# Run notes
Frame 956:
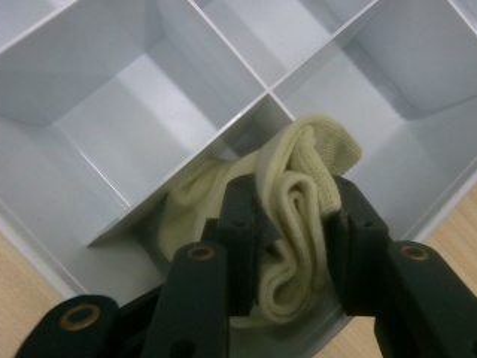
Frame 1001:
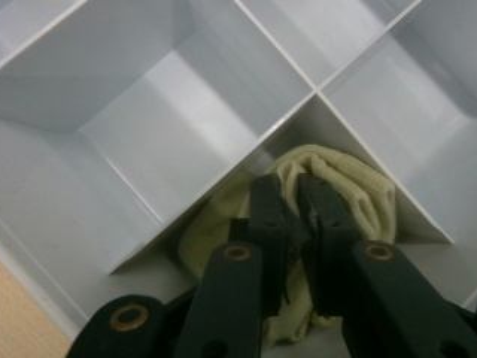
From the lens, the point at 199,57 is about 0.145 metres away.
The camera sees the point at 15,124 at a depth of 0.112 metres.
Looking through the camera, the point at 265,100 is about 0.135 metres away.
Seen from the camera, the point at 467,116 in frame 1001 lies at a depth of 0.146 metres.
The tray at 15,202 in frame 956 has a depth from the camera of 0.087 metres.
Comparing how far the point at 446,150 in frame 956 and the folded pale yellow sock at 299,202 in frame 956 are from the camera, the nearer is the folded pale yellow sock at 299,202 in frame 956.
